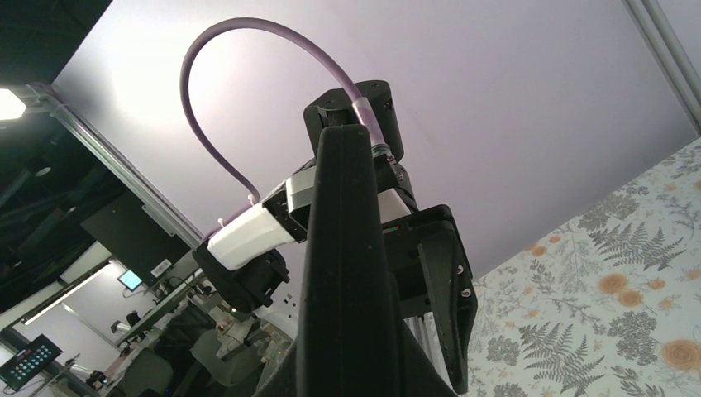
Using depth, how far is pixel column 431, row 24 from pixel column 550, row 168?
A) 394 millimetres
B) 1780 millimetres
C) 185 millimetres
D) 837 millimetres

A

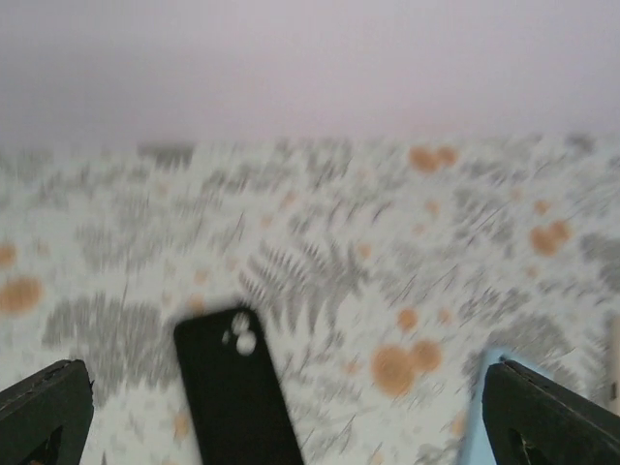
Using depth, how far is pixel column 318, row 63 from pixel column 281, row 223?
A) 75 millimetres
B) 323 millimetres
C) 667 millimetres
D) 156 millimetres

D

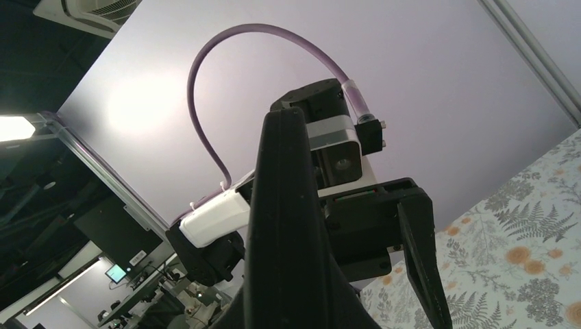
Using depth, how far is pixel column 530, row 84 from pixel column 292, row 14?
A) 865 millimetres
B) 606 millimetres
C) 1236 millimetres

B

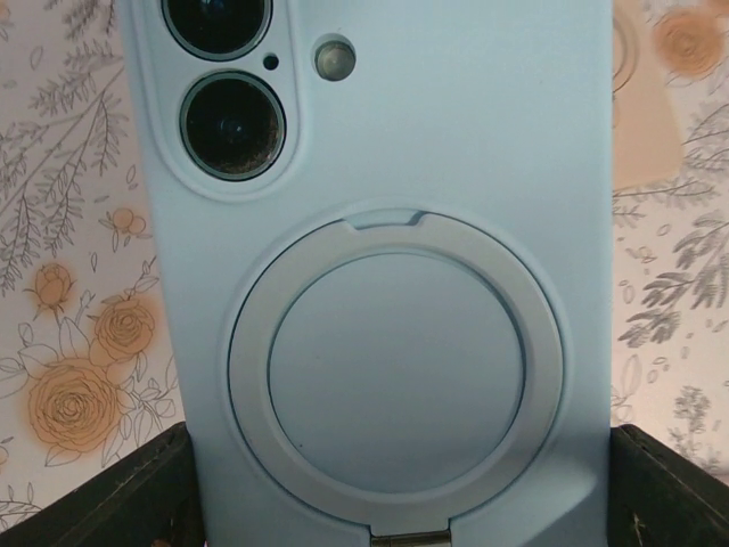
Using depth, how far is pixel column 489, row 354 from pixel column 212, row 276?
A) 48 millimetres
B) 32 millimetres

A

